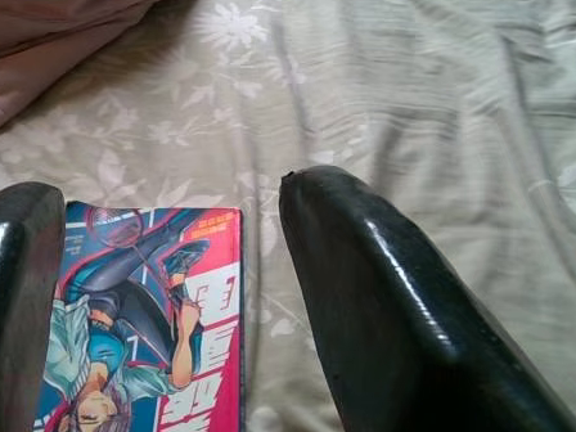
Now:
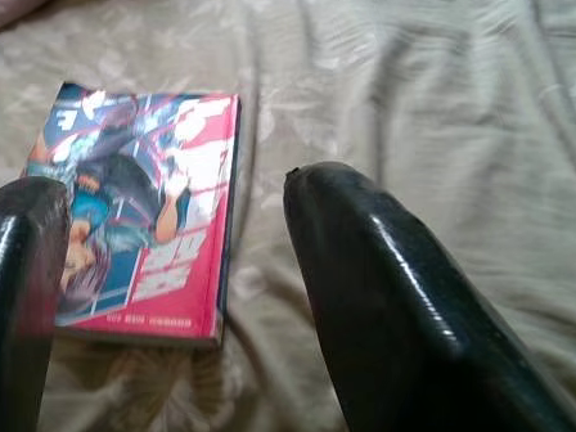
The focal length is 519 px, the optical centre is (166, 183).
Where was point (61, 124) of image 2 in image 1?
[69, 249]
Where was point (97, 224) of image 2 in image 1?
[114, 367]
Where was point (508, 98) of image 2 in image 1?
[499, 189]
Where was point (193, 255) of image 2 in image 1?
[211, 402]
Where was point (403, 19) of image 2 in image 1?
[392, 104]
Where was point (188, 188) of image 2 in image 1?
[199, 322]
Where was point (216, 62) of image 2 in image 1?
[214, 162]
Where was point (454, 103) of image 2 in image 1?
[448, 200]
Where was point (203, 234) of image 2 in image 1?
[219, 377]
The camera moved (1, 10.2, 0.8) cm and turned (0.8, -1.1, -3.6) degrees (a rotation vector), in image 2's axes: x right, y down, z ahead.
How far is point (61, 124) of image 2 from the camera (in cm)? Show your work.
In image 1: (69, 249)
Lens distortion: small
Corrected for the turn = (69, 249) rotated by (-0.8, 1.1, 3.6) degrees = (75, 250)
Shift in y = 250 - 124 = 126 px
Pixels from centre = 250 - 183 = 67 px
Depth = (focal length * move down - pixels from centre * move ahead) / shift = (519 * 10.2 - 67 * 0.8) / 126 = (5293.8 - 53.6) / 126 = 5240.2 / 126 = 41.6 cm
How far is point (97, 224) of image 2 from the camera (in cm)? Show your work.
In image 1: (114, 367)
Lens distortion: small
Corrected for the turn = (114, 367) rotated by (-0.8, 1.1, 3.6) degrees = (112, 371)
Shift in y = 371 - 224 = 147 px
Pixels from centre = 371 - 183 = 188 px
Depth = (focal length * move down - pixels from centre * move ahead) / shift = (519 * 10.2 - 188 * 0.8) / 147 = (5293.8 - 150.4) / 147 = 5143.4 / 147 = 35.0 cm
